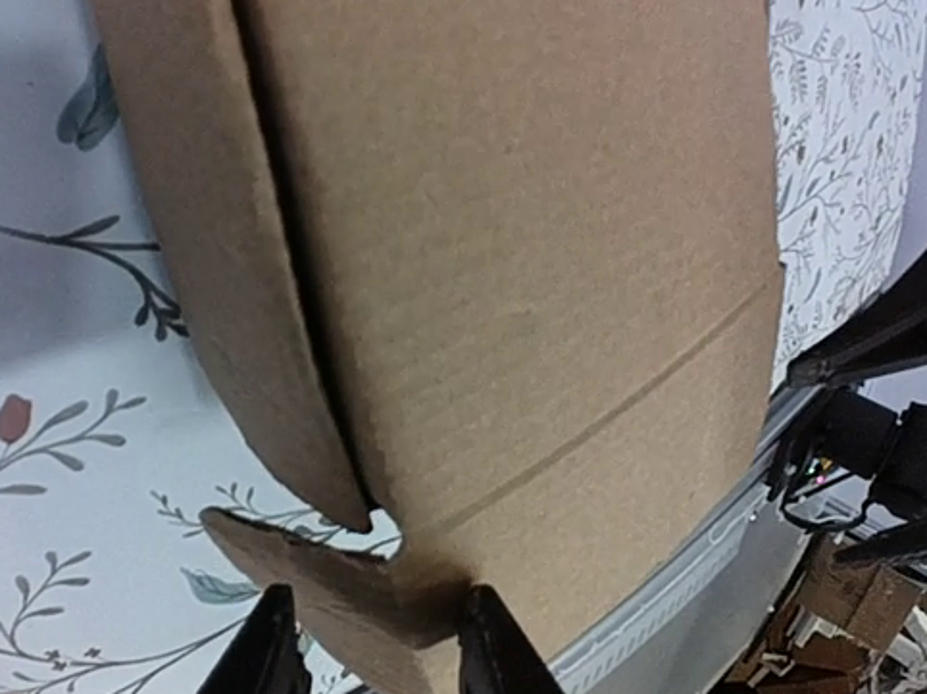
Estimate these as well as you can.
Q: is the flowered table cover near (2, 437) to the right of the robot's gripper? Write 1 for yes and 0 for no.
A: 0
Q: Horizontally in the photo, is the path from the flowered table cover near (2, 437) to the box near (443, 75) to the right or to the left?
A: right
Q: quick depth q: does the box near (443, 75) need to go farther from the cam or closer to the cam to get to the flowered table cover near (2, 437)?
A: farther
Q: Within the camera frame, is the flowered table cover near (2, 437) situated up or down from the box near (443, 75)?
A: down
